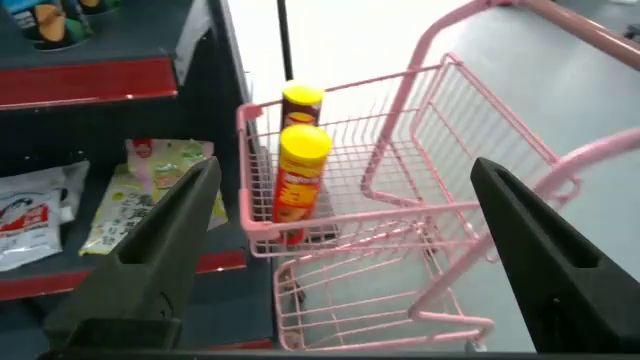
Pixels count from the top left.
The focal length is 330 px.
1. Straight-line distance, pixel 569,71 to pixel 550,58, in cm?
~17.9 centimetres
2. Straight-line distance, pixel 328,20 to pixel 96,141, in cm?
~226.1 centimetres
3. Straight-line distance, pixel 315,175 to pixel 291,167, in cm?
~3.5 centimetres
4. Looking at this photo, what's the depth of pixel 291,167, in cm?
~43.4 centimetres
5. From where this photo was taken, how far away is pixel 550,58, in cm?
~228.1 centimetres
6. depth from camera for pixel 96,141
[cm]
~78.8 centimetres
